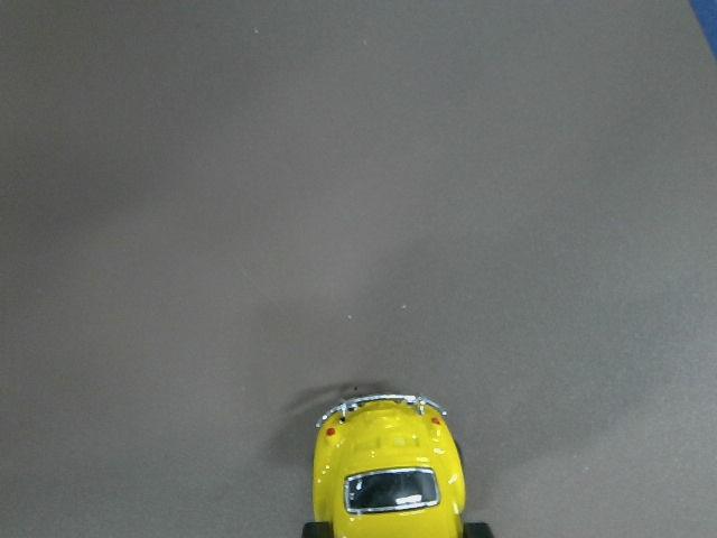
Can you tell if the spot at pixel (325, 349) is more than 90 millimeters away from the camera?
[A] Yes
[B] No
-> [A]
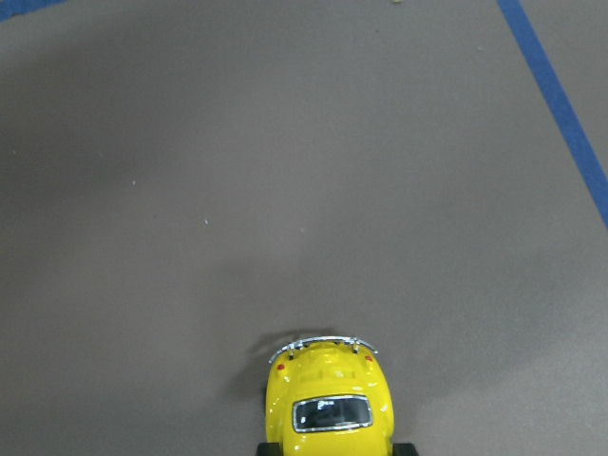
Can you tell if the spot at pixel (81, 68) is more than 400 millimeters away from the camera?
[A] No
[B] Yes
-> [A]
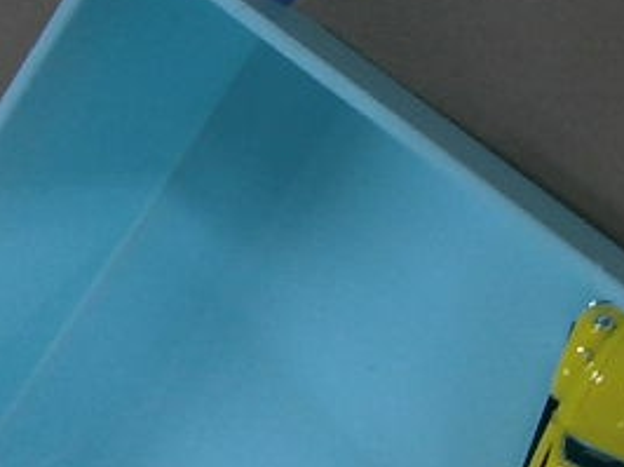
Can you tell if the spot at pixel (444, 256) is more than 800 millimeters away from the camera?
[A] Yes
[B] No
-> [B]
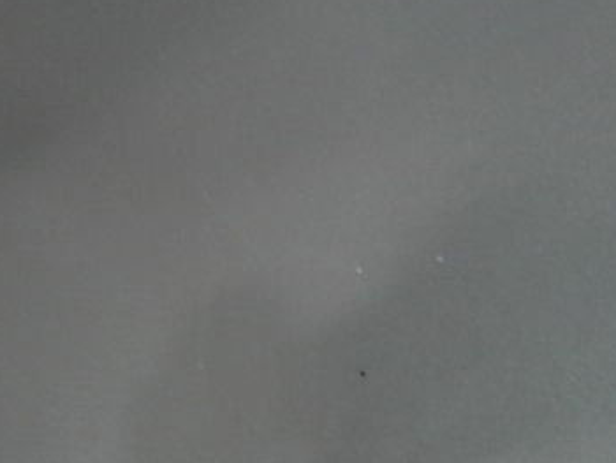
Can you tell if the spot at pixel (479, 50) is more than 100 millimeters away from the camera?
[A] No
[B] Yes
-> [B]
